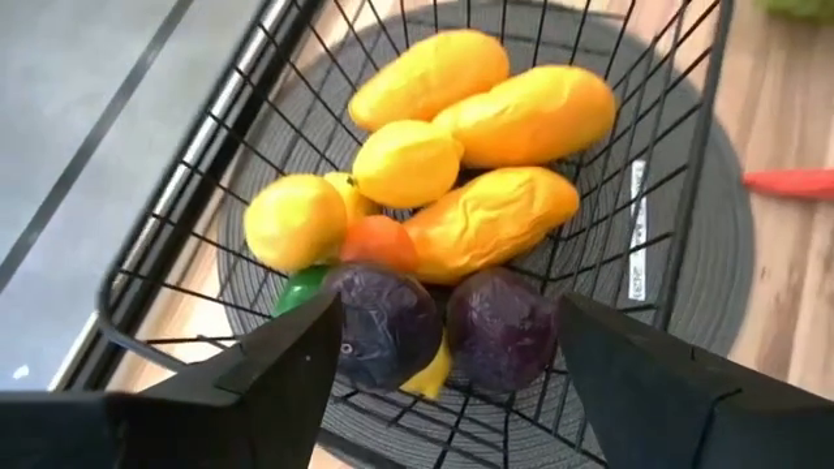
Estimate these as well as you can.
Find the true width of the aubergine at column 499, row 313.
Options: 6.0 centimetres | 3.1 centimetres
6.0 centimetres
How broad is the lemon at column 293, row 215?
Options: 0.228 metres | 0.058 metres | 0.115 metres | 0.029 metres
0.058 metres
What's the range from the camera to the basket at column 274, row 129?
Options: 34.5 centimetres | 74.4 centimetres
34.5 centimetres
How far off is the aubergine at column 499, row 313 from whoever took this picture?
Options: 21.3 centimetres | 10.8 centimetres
21.3 centimetres
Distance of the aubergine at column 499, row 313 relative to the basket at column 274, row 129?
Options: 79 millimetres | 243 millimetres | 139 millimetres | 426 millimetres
243 millimetres
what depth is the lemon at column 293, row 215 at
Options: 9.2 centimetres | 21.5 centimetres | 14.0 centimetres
21.5 centimetres
